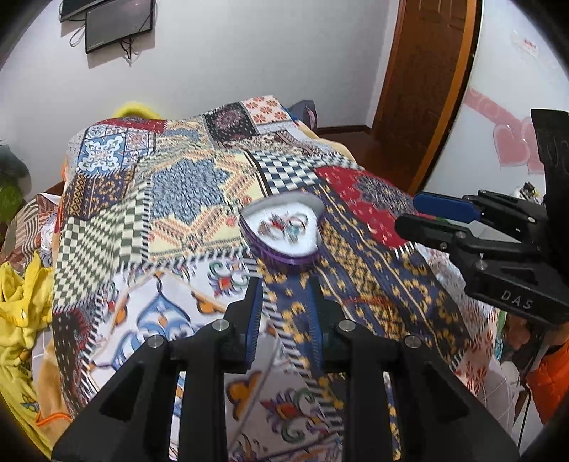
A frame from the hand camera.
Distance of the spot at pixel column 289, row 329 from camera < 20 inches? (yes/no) Yes
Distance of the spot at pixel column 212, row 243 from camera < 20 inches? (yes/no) Yes
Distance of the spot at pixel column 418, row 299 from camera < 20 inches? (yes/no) Yes
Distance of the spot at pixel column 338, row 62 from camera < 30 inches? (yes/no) No
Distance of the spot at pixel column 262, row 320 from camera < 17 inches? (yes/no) Yes
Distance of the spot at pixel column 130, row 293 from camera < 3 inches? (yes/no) No
